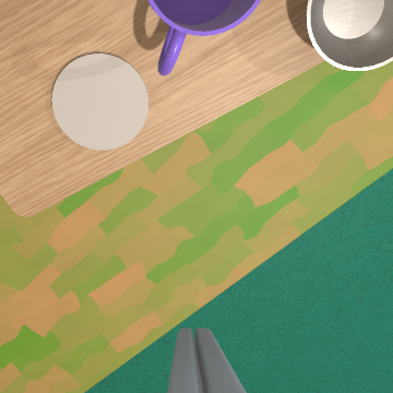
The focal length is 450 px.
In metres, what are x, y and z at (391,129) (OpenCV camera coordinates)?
(0.183, -0.064, 0.456)

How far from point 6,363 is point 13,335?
0.046 meters

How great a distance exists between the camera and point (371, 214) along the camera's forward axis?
48.59 inches

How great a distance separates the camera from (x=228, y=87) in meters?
0.422

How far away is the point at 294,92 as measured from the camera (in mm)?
431

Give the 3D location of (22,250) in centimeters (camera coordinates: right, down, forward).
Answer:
(-18.6, 5.8, 46.6)

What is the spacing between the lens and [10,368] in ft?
1.731

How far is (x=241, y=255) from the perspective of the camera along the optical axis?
1.628 ft

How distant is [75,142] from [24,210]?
0.094m

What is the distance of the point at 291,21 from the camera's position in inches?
15.95

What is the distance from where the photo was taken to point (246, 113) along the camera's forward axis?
43.4 centimetres

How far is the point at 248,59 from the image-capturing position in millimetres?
414

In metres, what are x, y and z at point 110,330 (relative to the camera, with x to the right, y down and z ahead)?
(-0.100, 0.156, 0.519)

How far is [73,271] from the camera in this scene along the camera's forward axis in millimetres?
483
